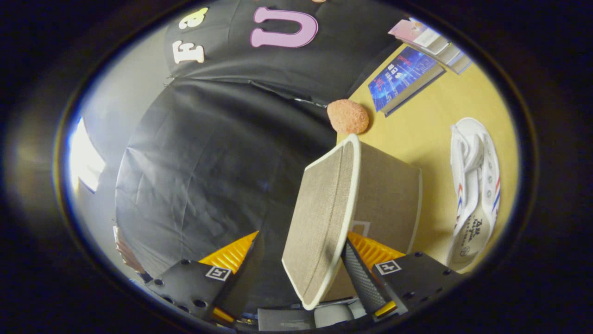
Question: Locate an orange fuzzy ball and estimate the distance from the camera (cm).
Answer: (348,115), 43.6 centimetres

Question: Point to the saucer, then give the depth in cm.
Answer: I'd need a view that shows the saucer, and this one doesn't.

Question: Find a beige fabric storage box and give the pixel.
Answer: (391,195)

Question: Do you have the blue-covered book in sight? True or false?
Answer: true

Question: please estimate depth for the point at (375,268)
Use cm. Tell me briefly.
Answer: 6.5 centimetres.

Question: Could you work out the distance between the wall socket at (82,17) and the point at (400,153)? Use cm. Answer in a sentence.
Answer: I can't find the wall socket in this picture.

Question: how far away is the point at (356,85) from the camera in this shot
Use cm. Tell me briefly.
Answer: Estimated at 63.9 centimetres.

